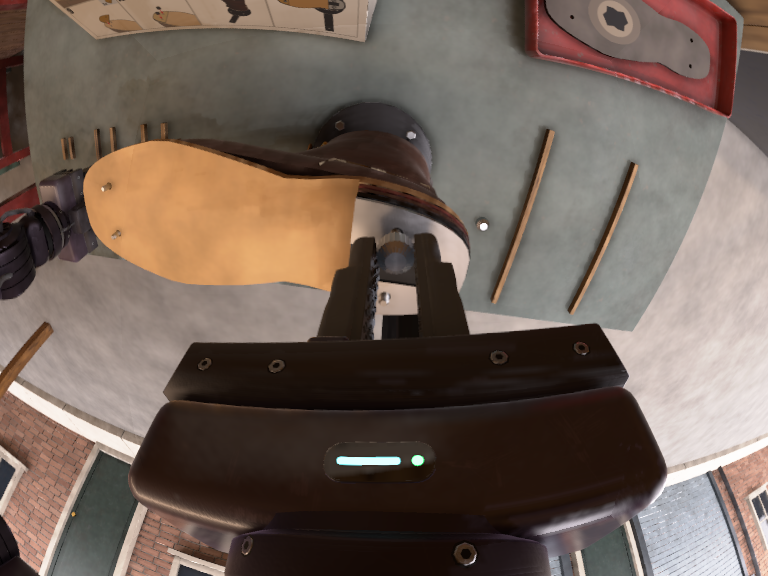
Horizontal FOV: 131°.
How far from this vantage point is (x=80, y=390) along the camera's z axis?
2.246 m

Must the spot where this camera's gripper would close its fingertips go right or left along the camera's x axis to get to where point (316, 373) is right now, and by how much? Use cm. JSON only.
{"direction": "left", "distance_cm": 2.1}

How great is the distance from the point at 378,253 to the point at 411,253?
1.5 centimetres

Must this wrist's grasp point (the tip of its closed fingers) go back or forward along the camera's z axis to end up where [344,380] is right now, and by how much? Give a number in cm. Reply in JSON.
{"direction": "back", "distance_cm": 9.4}

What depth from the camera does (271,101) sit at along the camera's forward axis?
356 mm

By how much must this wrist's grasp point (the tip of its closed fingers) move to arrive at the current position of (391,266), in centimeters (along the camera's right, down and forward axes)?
(-0.2, 0.7, -0.8)

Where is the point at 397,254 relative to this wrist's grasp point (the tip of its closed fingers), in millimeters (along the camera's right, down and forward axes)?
(0, 2, -11)

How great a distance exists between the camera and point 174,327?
163.0cm

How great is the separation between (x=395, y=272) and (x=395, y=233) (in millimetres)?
19

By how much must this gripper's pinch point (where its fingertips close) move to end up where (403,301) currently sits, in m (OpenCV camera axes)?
(0.006, 0.025, 0.040)

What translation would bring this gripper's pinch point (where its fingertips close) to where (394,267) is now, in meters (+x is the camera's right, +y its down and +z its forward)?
(-0.001, 0.008, -0.008)

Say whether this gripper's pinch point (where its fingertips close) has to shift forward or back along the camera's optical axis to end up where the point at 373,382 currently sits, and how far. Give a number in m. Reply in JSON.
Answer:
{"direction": "back", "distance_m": 0.095}

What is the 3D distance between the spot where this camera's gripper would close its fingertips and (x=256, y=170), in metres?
0.099

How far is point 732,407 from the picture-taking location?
2.194 metres

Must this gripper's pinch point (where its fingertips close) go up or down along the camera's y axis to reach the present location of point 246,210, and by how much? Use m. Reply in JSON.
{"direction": "up", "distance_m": 0.032}

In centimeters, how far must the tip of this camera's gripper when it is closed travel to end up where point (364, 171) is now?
7.8

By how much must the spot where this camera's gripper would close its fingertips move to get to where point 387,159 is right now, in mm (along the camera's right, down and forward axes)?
(-3, -90, 103)

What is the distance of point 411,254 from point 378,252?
1.5cm

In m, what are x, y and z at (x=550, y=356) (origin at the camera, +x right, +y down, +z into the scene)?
(0.037, 0.015, 0.068)

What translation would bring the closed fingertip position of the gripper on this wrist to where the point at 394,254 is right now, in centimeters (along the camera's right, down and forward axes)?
(-0.1, 0.2, -1.1)
